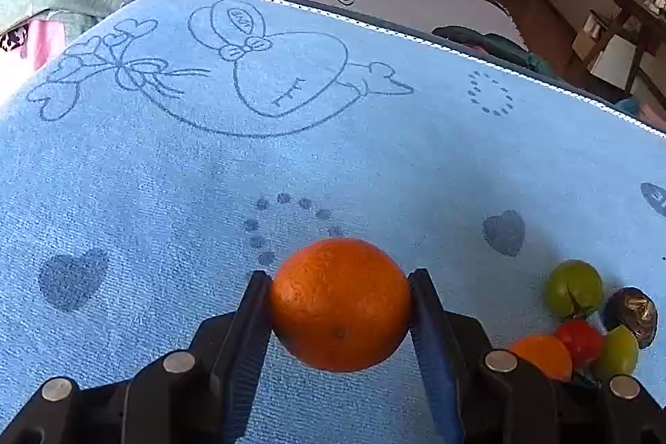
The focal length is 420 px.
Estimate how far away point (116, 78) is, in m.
0.254
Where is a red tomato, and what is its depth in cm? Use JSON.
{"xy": [579, 335], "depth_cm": 17.7}
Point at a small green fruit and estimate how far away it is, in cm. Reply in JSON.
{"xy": [575, 289], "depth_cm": 19.3}
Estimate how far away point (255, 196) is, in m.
0.218
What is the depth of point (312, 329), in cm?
10.1
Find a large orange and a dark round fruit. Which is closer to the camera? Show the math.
Large orange: at (338, 295), depth ≈ 10.1 cm
Dark round fruit: at (628, 307), depth ≈ 19.8 cm
Compare the depths: 10.1 < 19.8
Closer: large orange
